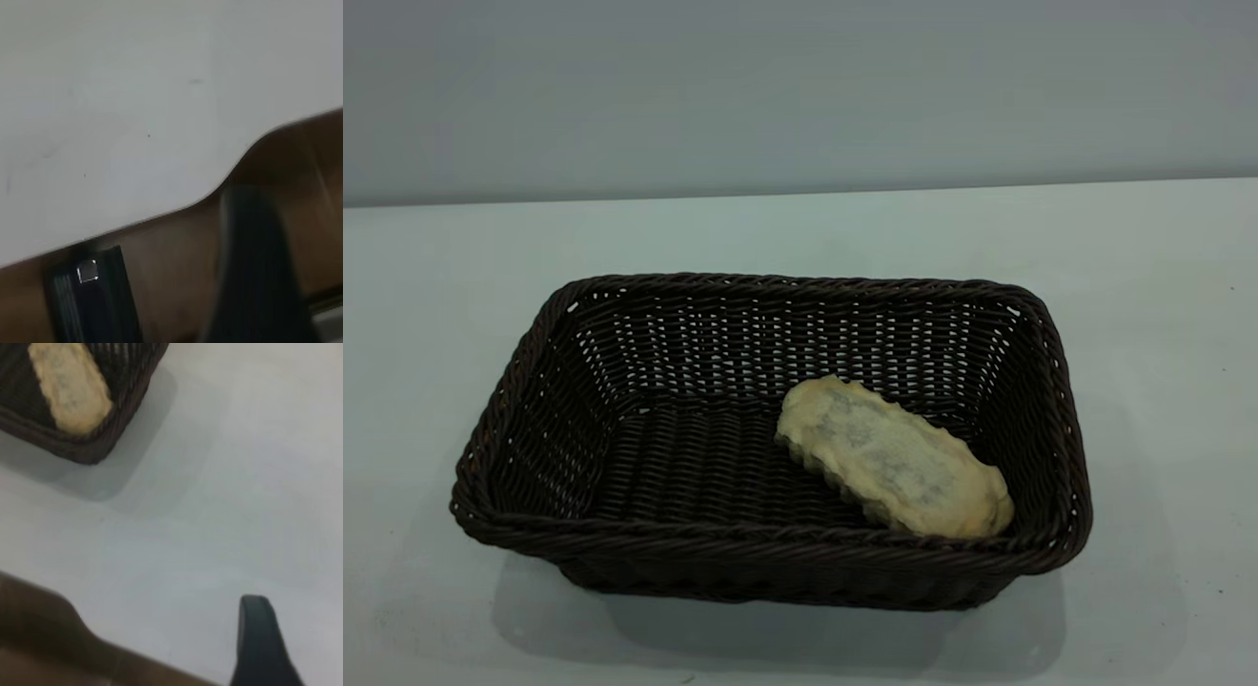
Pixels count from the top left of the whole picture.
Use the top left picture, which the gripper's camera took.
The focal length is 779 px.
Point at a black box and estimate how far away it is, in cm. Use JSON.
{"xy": [92, 311], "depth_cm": 112.2}
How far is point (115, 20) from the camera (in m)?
0.423
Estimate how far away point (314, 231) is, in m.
1.277
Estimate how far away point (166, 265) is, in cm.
119.9
